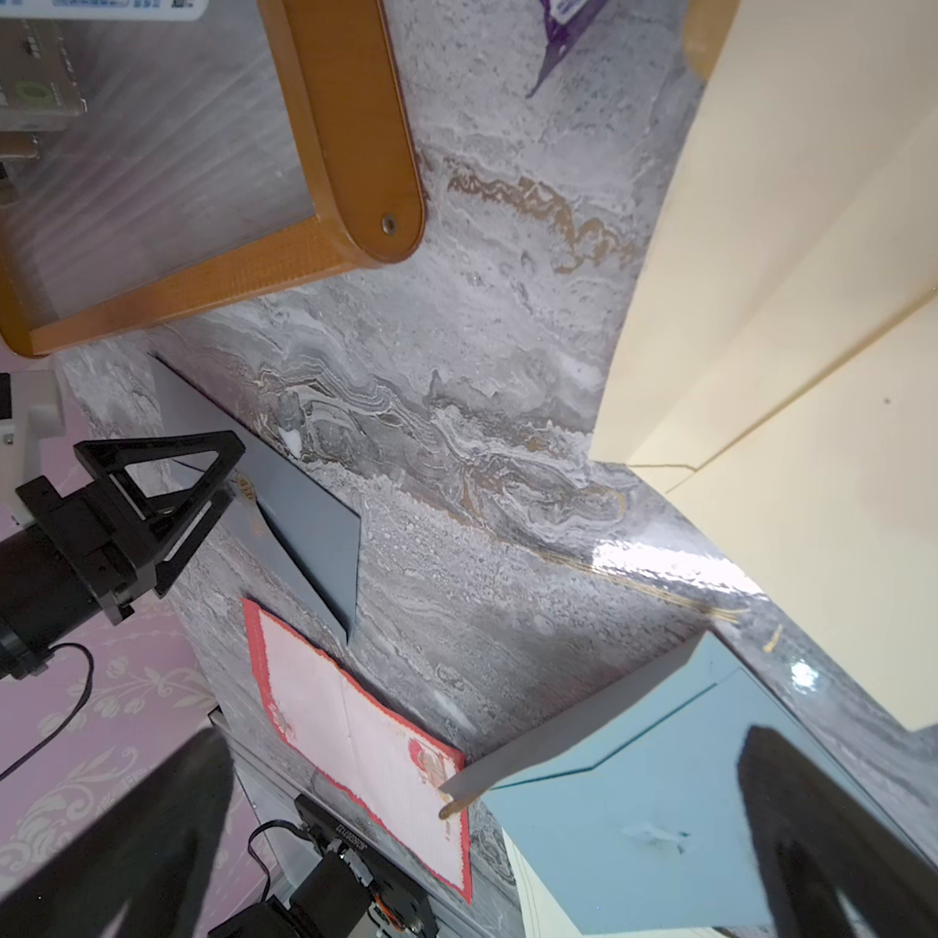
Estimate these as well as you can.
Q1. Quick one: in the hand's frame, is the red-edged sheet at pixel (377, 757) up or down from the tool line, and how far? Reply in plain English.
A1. The gripper should go 28.5 cm down.

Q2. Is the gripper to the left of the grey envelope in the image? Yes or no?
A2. no

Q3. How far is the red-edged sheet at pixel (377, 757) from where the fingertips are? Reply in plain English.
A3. Around 36.0 cm, I'd say.

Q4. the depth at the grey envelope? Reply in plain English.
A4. 35.0 cm from the camera.

